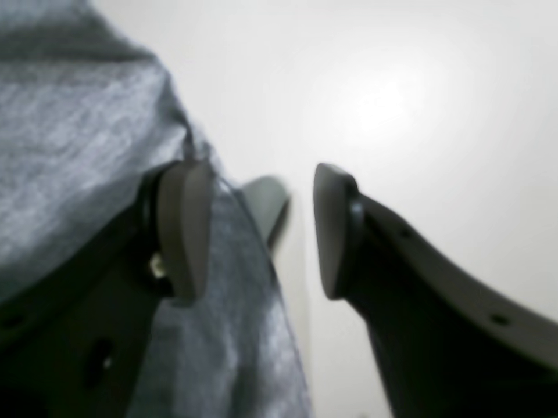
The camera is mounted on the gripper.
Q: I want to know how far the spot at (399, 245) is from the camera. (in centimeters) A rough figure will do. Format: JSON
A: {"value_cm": 7}
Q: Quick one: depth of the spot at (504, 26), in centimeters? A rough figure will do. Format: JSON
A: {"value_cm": 13}
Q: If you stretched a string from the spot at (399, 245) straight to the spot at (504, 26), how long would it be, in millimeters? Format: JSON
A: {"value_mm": 116}
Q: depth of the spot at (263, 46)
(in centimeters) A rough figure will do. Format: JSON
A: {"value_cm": 11}
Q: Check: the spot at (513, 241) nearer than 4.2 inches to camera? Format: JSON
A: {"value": false}
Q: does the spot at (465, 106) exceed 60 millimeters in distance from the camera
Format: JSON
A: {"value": true}
